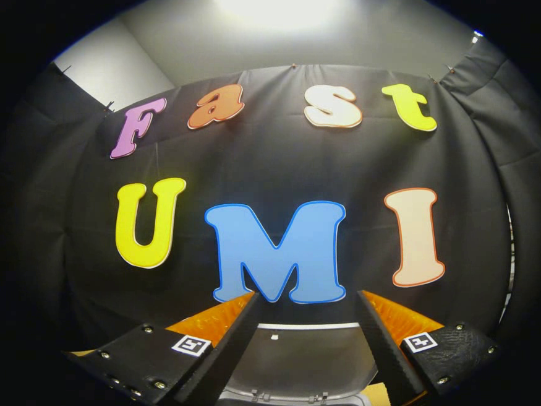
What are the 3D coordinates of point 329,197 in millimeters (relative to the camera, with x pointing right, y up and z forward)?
(144, 17, 465)

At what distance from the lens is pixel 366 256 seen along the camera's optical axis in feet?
1.34

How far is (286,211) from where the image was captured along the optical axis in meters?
0.47

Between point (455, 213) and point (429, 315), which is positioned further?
point (455, 213)

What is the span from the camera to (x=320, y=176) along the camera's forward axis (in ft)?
1.59

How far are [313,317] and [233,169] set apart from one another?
1.556 ft

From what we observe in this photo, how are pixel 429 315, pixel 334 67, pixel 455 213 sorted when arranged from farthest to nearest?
pixel 334 67, pixel 455 213, pixel 429 315

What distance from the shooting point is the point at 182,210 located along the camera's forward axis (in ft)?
1.66

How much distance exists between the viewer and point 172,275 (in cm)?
45.8

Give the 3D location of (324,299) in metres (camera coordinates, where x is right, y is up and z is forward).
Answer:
(0.115, -0.255, 0.395)

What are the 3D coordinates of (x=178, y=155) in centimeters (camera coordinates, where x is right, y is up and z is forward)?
(-29.4, 16.6, 55.6)

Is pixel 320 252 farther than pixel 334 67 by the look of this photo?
No

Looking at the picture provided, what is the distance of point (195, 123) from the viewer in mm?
590

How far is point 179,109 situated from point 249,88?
276mm

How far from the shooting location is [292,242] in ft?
1.46

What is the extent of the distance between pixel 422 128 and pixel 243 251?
69.7 centimetres

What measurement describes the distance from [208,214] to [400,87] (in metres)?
0.85

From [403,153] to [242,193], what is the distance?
1.557ft

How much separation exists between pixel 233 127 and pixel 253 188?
0.806 feet

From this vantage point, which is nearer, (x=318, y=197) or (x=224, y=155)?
(x=318, y=197)

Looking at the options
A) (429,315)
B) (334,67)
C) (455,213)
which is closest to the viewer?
(429,315)

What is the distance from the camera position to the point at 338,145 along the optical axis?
0.50 metres

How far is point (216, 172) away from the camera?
1.735ft
